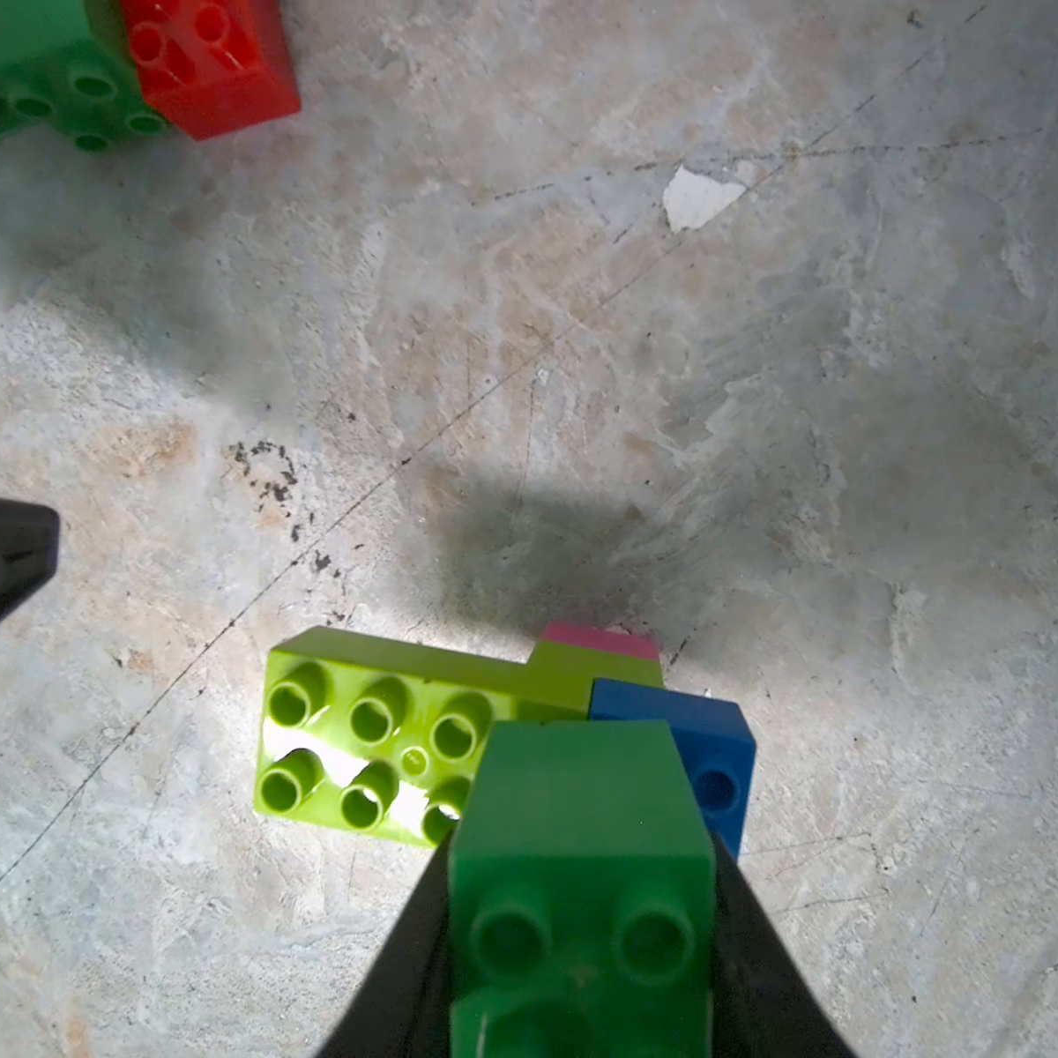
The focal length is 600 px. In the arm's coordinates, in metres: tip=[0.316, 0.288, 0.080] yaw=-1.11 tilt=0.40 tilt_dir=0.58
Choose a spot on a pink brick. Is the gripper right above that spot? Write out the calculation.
Pink brick: at (599, 641)
Where the gripper would land: (572, 862)
Gap right in the picture ≈ 0.004 m
Gap up in the picture ≈ 0.018 m
Picture right, in the arm's axes = (cos(yaw), sin(yaw)) = (cos(-1.11), sin(-1.11)) = (0.445, -0.896)
Picture up, in the arm's axes = (-sin(yaw), cos(yaw)) = (0.896, 0.445)
Move = gap right × picture right + gap up × picture up = 0.004 × (0.445, -0.896) + 0.018 × (0.896, 0.445) = (0.018, 0.004) m
Goal = tip + move = (0.316, 0.288) + (0.018, 0.004) = (0.334, 0.292) m
Length of the move = √(0.018² + 0.004²) = 0.018 m
Lined up (within 0.02 m)? 0.018 < 0.02, so yes
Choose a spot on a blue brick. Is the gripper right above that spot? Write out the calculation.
Blue brick: at (713, 760)
Where the gripper would land: (572, 862)
Gap right in the picture ≈ 0.026 m
Gap up in the picture ≈ 0.007 m
Picture right, in the arm's axes = (cos(yaw), sin(yaw)) = (cos(-1.11), sin(-1.11)) = (0.445, -0.896)
Picture up, in the arm's axes = (-sin(yaw), cos(yaw)) = (0.896, 0.445)
Move = gap right × picture right + gap up × picture up = 0.026 × (0.445, -0.896) + 0.007 × (0.896, 0.445) = (0.018, -0.020) m
Goal = tip + move = (0.316, 0.288) + (0.018, -0.020) = (0.334, 0.268) m
Length of the move = √(0.018² + (-0.020)²) = 0.027 m
Lined up (within 0.02 m)? 0.027 ≥ 0.02, so no
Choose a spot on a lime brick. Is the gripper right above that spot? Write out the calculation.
Lime brick: at (365, 733)
Where the gripper would land: (572, 862)
Gap right in the picture ≈ -0.042 m
Gap up in the picture ≈ 0.011 m
Picture right, in the arm's axes = (cos(yaw), sin(yaw)) = (cos(-1.11), sin(-1.11)) = (0.445, -0.896)
Picture up, in the arm's axes = (-sin(yaw), cos(yaw)) = (0.896, 0.445)
Move = gap right × picture right + gap up × picture up = -0.042 × (0.445, -0.896) + 0.011 × (0.896, 0.445) = (-0.009, 0.043) m
Goal = tip + move = (0.316, 0.288) + (-0.009, 0.043) = (0.307, 0.331) m
Length of the move = √((-0.009)² + 0.043²) = 0.044 m
Lined up (within 0.02 m)? 0.044 ≥ 0.02, so no
